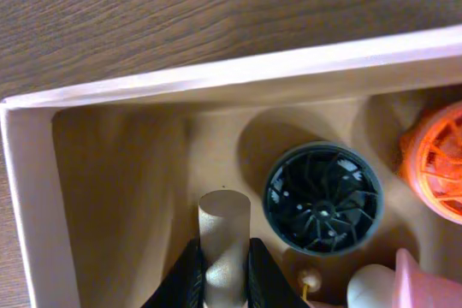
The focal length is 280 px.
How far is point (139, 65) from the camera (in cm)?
16.4
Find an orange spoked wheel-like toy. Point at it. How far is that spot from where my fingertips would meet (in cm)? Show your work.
Where the fingertips would meet: at (225, 252), depth ≈ 9.5 cm
Orange spoked wheel-like toy: at (451, 168), depth ≈ 10.9 cm
Ahead = object depth - fingertip depth = 10.9 - 9.5 = 1.4 cm
Right of the fingertips ≈ 8.9 cm
Down from the fingertips ≈ -2.8 cm
Distance = √(ahead² + right² + down²) = √(1.4² + 8.9² + (-2.8)²) = 9.4 cm
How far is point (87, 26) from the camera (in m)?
0.169
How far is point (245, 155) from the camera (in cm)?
15.3
